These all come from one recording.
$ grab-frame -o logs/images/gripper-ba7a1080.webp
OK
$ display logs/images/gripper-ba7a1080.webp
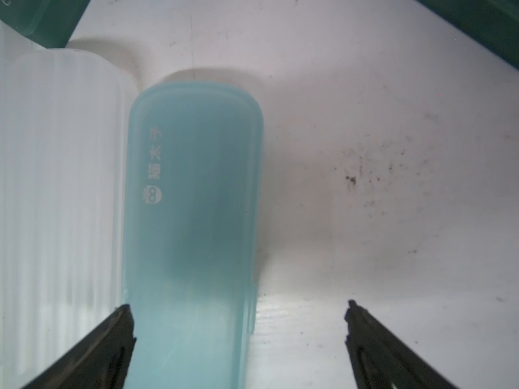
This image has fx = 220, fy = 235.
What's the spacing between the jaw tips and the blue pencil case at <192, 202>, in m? About 0.055 metres.
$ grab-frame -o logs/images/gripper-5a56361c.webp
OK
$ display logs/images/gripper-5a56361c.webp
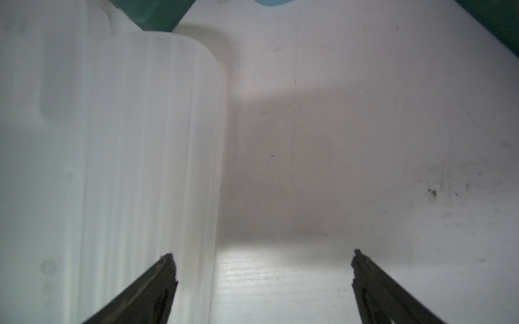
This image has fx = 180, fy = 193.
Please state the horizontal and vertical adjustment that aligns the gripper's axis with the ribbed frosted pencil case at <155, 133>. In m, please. Left: 0.068 metres and up: 0.050 metres.
